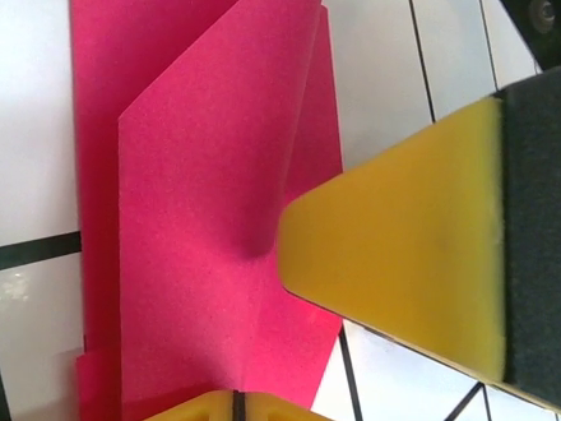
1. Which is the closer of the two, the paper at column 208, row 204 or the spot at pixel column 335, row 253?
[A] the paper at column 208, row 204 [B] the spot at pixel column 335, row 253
[B] the spot at pixel column 335, row 253
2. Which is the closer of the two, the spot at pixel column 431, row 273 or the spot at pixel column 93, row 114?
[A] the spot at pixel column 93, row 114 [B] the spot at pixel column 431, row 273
[B] the spot at pixel column 431, row 273
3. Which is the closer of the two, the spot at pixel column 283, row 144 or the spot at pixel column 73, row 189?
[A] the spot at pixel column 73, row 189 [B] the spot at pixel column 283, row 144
[A] the spot at pixel column 73, row 189
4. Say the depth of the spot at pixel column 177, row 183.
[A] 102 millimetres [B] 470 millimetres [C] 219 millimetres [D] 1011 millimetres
[A] 102 millimetres
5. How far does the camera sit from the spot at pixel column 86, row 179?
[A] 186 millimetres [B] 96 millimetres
[B] 96 millimetres
